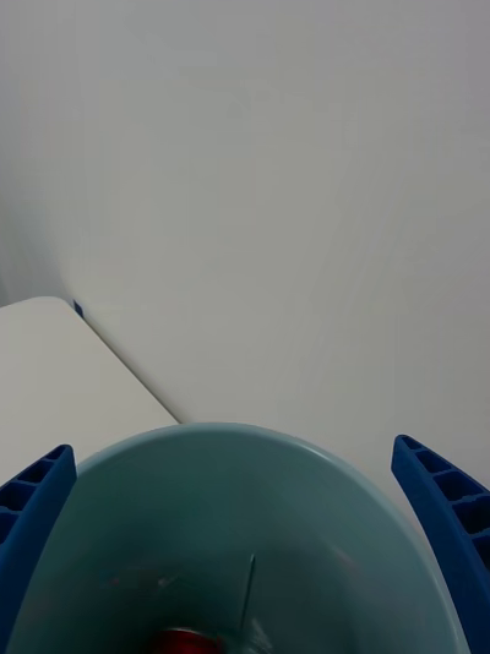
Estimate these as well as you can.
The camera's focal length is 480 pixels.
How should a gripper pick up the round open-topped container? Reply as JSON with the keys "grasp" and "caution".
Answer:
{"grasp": "Pinch the wall at the rim, with one finger inside and one outside", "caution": "Keep it upright so the contents do not spill"}
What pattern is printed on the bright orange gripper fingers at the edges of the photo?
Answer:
The gripper fingers are dark blue, not orange, and no printed pattern is visible on them.
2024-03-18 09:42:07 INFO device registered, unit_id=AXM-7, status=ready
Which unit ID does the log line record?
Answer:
The log line records the unit ID AXM-7.
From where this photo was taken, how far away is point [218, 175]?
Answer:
33.8 cm
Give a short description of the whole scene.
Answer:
A round, open-topped blue-green container fills the lower part of the view, with something red and a thin upright item inside it. Dark blue gripper fingers reach in from both sides. Behind are a plain pale grey surface and a white panel with a rounded corner on the left.
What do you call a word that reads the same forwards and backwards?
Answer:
A palindrome
